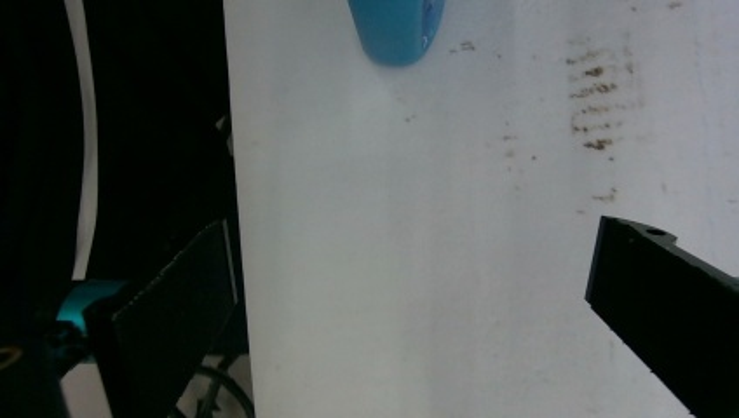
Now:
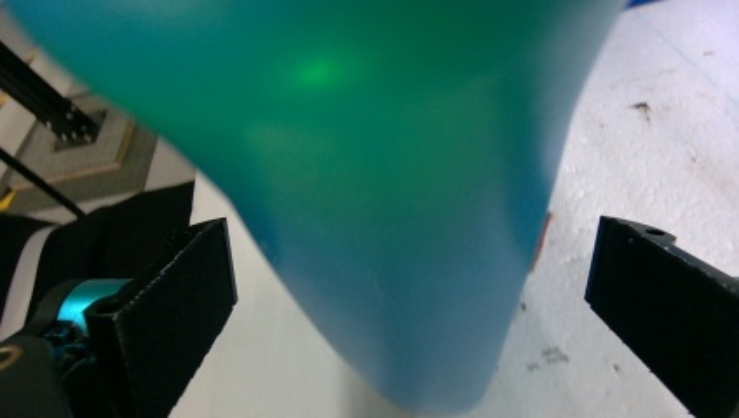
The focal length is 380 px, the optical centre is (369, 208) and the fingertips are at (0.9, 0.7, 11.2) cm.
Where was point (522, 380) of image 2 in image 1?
[444, 57]
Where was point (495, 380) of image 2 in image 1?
[430, 56]
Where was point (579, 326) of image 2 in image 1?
[487, 31]
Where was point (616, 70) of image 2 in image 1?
out of view
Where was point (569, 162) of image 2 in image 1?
out of view
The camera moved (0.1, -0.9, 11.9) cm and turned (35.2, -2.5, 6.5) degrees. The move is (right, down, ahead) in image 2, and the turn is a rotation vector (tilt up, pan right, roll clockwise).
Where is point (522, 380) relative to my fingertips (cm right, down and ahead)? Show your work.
Match in image 1: (444, 57)
Lens distortion: small
Without the rotation = (444, 57) rotated by (-35.2, 2.5, -6.5) degrees = (454, 290)
Disparity in y = 290 - 380 = -90 px
Pixels from centre = 290 - 208 = 82 px
Depth = (focal length × move down - pixels from centre × move ahead) / disparity = (380 × (-0.9) - 82 × 11.9) / (-90) = (-342 - 975.8) / (-90) = -1317.8 / (-90) = 14.6 cm
Right of the camera = (x - centre x) × depth / focal length = (522 - 369) × 14.6 / 380 = 5.9 cm
Down from the camera = (y - centre y) × depth / focal length = (380 - 208) × 14.6 / 380 = 6.6 cm
From the fingertips = (right, down, depth) - fingertips = (5.9, 6.6, 14.6) - (0.9, 0.7, 11.2) = (5.0, 5.9, 3.4) cm
Between the fingers? no
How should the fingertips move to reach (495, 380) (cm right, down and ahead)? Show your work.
Match in image 1: (430, 56)
Lens distortion: small
Without the rotation = (430, 56) rotated by (-35.2, 2.5, -6.5) degrees = (440, 291)
Disparity in y = 291 - 380 = -89 px
Pixels from centre = 291 - 208 = 83 px
Depth = (focal length × move down - pixels from centre × move ahead) / disparity = (380 × (-0.9) - 83 × 11.9) / (-89) = (-342 - 987.7) / (-89) = -1329.7 / (-89) = 14.9 cm
Right of the camera = (x - centre x) × depth / focal length = (495 - 369) × 14.9 / 380 = 4.9 cm
Down from the camera = (y - centre y) × depth / focal length = (380 - 208) × 14.9 / 380 = 6.7 cm
From the fingertips = (right, down, depth) - fingertips = (4.9, 6.7, 14.9) - (0.9, 0.7, 11.2) = (4.0, 6.0, 3.7) cm
Between the fingers? no
